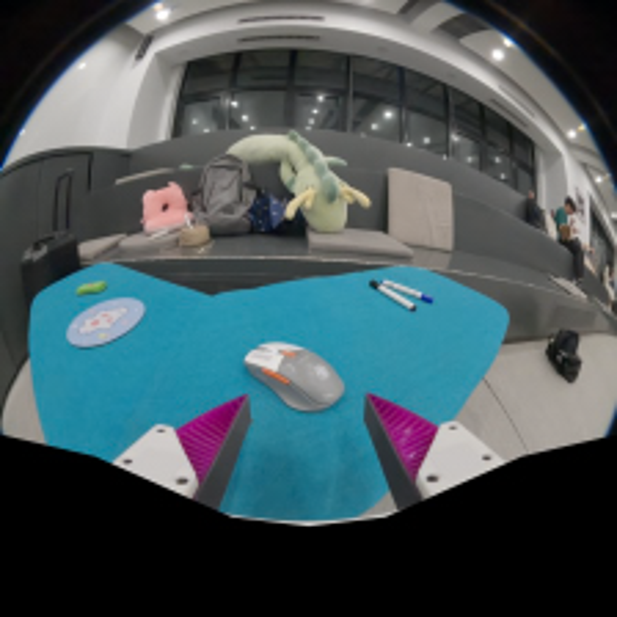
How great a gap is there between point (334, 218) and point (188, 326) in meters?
0.869

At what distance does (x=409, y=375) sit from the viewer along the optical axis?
306mm

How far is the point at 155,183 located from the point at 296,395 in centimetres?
152.9

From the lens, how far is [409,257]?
964mm

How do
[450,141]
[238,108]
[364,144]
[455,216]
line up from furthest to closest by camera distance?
[450,141] > [238,108] > [364,144] > [455,216]

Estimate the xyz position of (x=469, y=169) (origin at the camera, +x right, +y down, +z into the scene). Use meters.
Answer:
(1.592, -1.366, 1.666)

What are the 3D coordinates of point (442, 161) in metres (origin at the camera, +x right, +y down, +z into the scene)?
(1.226, -1.345, 1.648)

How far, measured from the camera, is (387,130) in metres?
2.272

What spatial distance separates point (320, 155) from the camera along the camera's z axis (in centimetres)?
102.1

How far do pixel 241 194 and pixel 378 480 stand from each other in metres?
1.253

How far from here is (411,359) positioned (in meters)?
0.341

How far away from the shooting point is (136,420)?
18.8cm

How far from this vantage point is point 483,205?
126.7 centimetres

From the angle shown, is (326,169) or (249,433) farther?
(326,169)

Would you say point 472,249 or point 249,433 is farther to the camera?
point 472,249

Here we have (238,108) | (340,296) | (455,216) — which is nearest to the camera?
(340,296)

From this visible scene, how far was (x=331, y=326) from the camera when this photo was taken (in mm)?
411

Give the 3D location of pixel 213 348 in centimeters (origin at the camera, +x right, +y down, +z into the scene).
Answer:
(-13.8, 5.9, 32.8)

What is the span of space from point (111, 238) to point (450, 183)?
9.026ft

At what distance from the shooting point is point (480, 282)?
0.875m

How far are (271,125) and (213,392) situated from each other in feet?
9.680

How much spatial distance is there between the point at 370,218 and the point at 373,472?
4.544 ft

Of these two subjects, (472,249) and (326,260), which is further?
(472,249)
